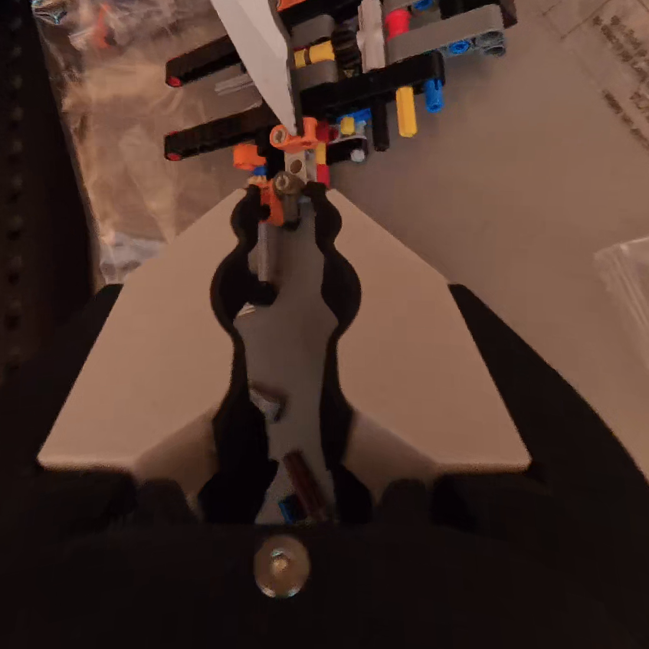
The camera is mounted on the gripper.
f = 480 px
Looking at the spot at pixel (x=66, y=166) and the spot at pixel (x=292, y=563), what sits nearer the lens is the spot at pixel (x=292, y=563).
The z-distance from the camera to the spot at pixel (x=206, y=319) is 8.5 cm.
The spot at pixel (x=582, y=307) has a depth from the camera of 13.8 cm.
Of the spot at pixel (x=404, y=132) and the spot at pixel (x=533, y=492), the more remote from the camera is the spot at pixel (x=404, y=132).
The spot at pixel (x=292, y=563) lies at a distance from the spot at pixel (x=582, y=307) of about 11.3 cm.
Seen from the camera, the spot at pixel (x=455, y=266) lies at a depth of 15.2 cm.
The spot at pixel (x=455, y=266) and the spot at pixel (x=404, y=132) sit about 4.5 cm from each other.
